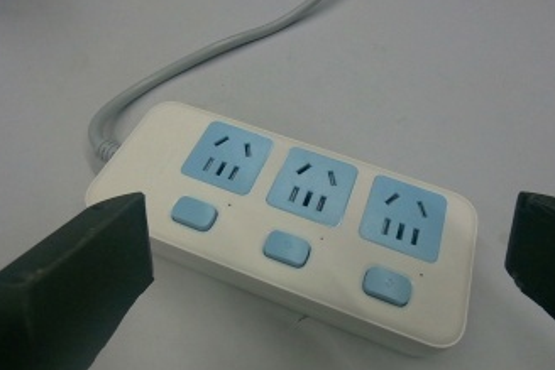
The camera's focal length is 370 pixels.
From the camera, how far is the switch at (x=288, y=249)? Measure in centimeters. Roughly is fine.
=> 15 centimeters, roughly.
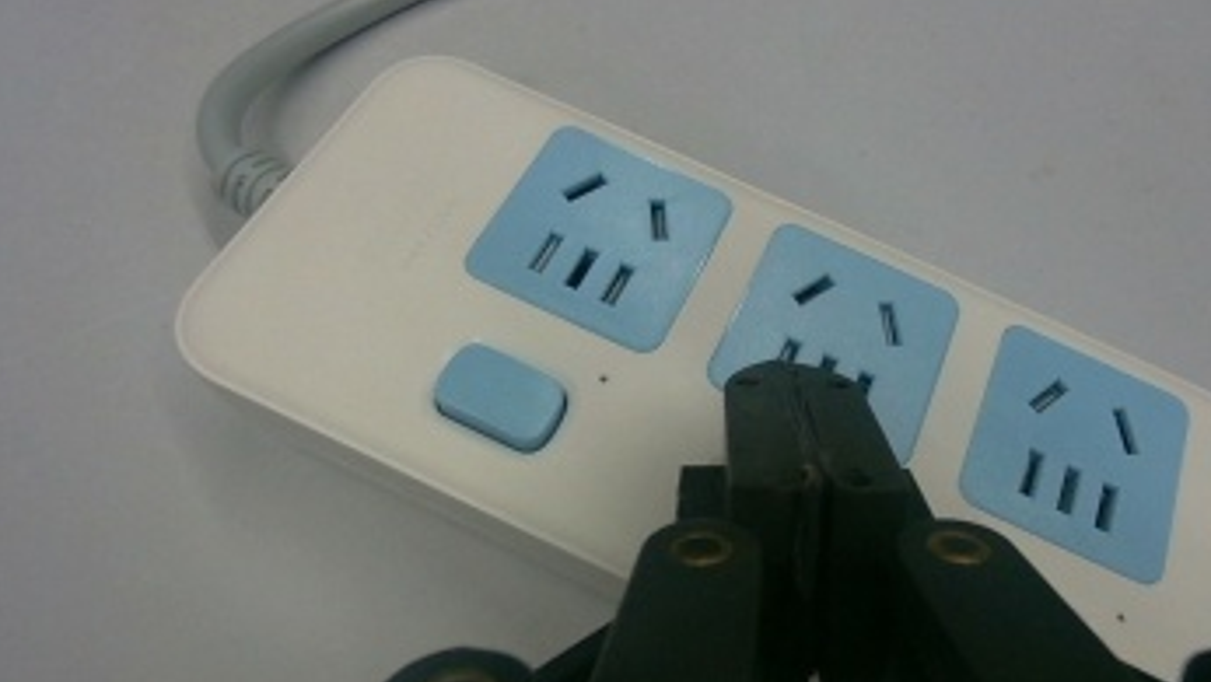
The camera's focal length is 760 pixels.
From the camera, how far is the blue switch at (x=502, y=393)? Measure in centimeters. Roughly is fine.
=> 11 centimeters, roughly.
